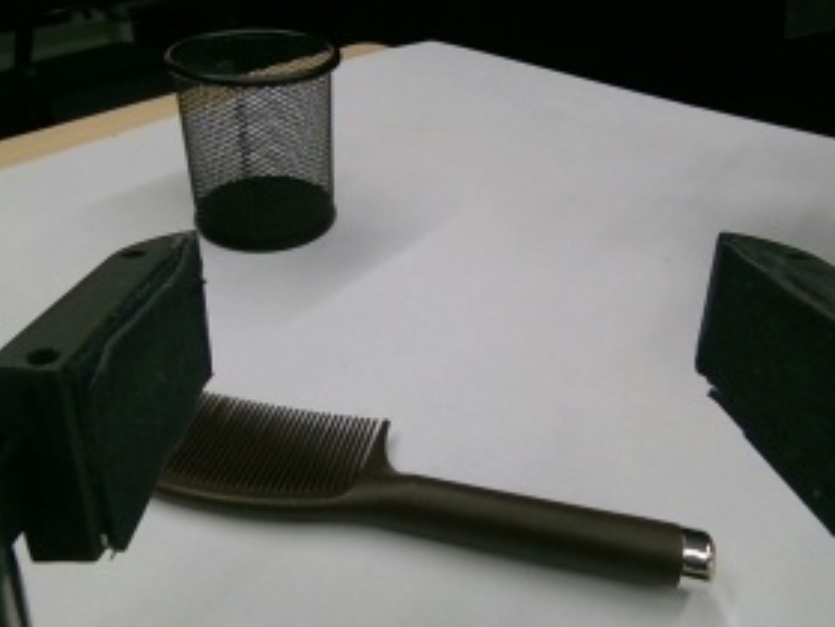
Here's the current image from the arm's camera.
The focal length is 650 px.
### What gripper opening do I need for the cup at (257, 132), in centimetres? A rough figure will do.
approximately 8 cm

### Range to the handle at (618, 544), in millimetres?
approximately 199 mm

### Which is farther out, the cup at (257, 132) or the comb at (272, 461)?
the cup

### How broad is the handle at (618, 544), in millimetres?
approximately 17 mm

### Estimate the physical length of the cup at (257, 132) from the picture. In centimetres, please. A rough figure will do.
approximately 12 cm

